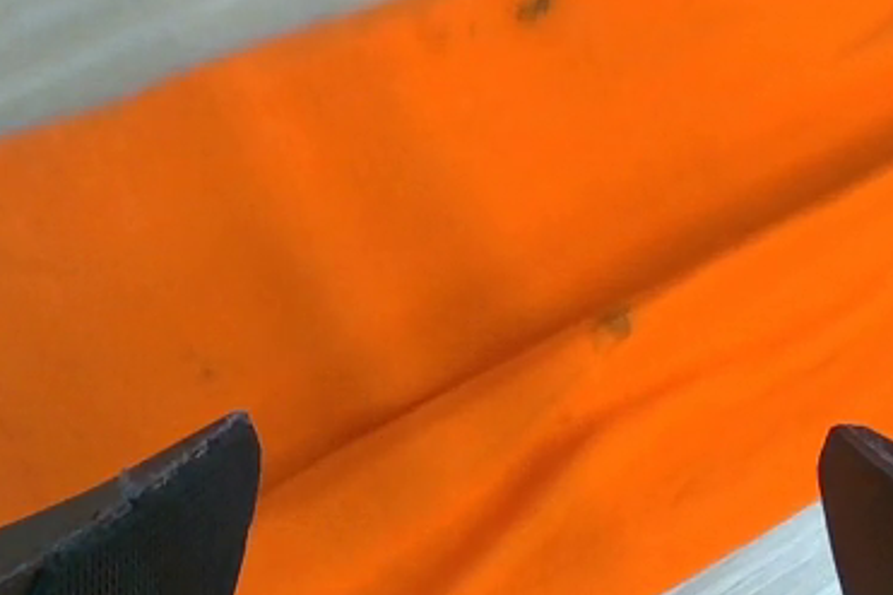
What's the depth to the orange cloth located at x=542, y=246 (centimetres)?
It's about 27.6 cm away.

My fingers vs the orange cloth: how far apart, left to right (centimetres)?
0.3 cm left or so.

